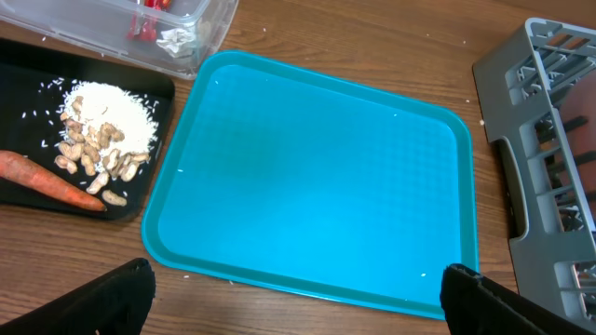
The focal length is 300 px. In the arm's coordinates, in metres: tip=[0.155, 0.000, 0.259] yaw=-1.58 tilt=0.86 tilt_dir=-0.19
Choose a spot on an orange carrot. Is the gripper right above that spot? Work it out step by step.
Orange carrot: at (21, 171)
Where the gripper would land: (249, 284)
Gap right in the image ≈ -0.236 m
Gap up in the image ≈ 0.102 m
Image right, in the arm's axes = (cos(yaw), sin(yaw)) = (cos(-1.58), sin(-1.58)) = (-0.009, -1.000)
Image up, in the arm's axes = (-sin(yaw), cos(yaw)) = (1.000, -0.009)
Move = gap right × image right + gap up × image up = -0.236 × (-0.009, -1.000) + 0.102 × (1.000, -0.009) = (0.104, 0.235) m
New position = tip + move = (0.155, 0.000) + (0.104, 0.235) = (0.259, 0.235) m
Distance to move = √(0.104² + 0.235²) = 0.257 m
Lined up (within 0.02 m)? 0.257 ≥ 0.02, so no
